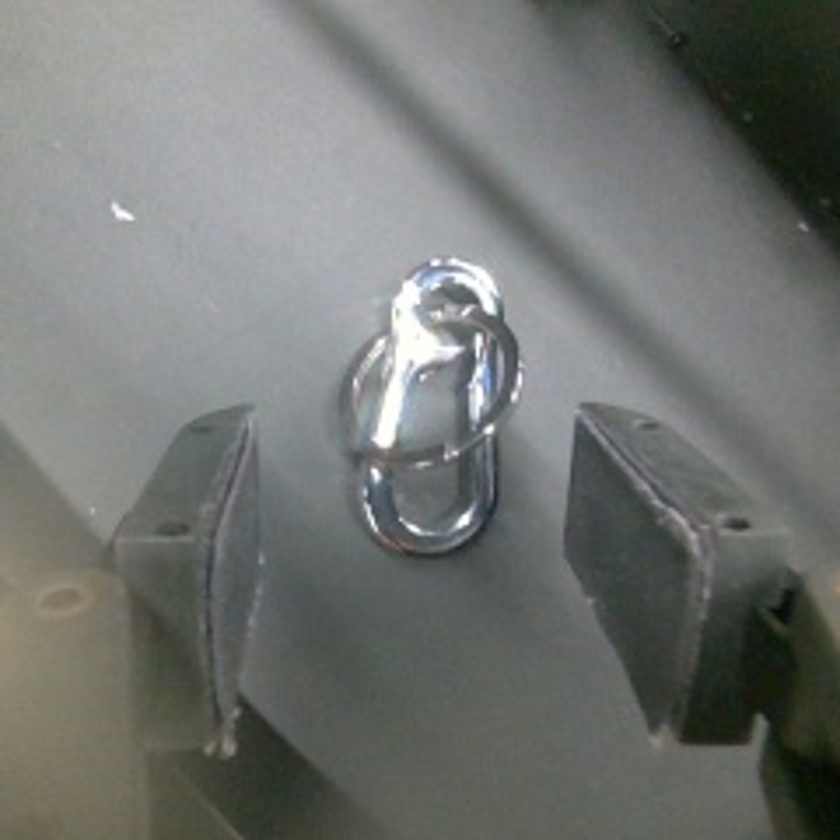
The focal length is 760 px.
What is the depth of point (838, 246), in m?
0.134
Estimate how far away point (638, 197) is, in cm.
13.4
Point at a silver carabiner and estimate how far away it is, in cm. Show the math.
Pixel: (449, 330)
Edge pixels: (399, 550), (460, 259)
Size in pixels = sqrt((460 - 399)^2 + (550 - 259)^2) = 297 px
Real size: about 5.2 cm
Distance from the camera = focal length * real size / size in pixels = 760 * 5.2 / 297 = 13.3 cm
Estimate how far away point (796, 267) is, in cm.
13.4
